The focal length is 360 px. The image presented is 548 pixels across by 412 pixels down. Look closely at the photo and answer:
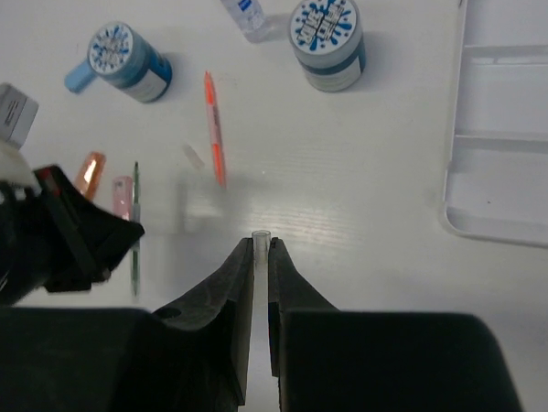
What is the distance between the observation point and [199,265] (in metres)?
0.39

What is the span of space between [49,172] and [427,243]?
12.21 inches

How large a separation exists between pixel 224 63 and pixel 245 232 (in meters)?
0.20

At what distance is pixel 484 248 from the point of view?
306 millimetres

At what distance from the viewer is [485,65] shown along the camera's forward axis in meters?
0.32

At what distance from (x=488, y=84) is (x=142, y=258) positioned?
0.40 meters

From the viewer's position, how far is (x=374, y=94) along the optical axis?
355 millimetres

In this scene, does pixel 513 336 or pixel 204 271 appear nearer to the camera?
pixel 513 336

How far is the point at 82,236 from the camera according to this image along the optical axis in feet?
0.87

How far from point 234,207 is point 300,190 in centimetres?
7.4

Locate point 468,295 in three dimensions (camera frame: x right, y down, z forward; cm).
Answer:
(16.7, 7.7, 30.5)

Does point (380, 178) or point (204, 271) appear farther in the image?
point (204, 271)

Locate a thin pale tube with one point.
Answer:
[260, 236]

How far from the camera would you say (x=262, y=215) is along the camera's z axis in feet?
1.23

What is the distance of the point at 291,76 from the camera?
1.270 ft

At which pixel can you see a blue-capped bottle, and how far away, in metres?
[241, 6], 0.348 metres

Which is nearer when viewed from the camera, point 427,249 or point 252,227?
point 427,249

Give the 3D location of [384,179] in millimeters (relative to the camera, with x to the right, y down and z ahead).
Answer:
(105, -25, 341)

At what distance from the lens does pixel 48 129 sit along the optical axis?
49.0 cm
